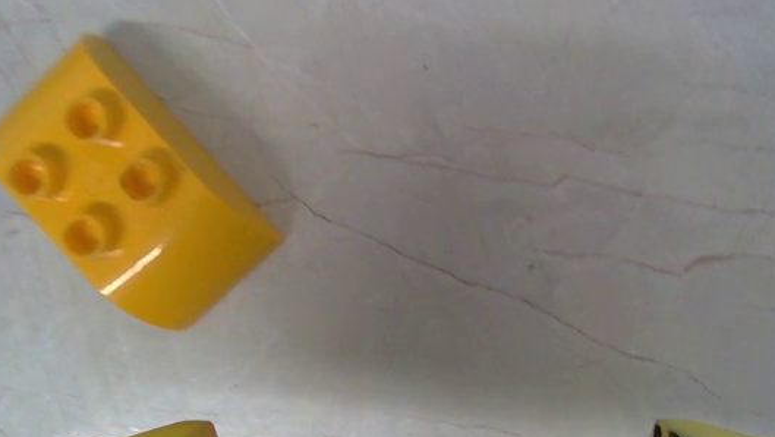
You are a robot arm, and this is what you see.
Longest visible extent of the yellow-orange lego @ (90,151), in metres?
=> It comes to about 0.057 m.
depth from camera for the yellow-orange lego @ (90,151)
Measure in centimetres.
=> It's 11.4 cm away.
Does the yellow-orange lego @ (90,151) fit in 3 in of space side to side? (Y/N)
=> Y
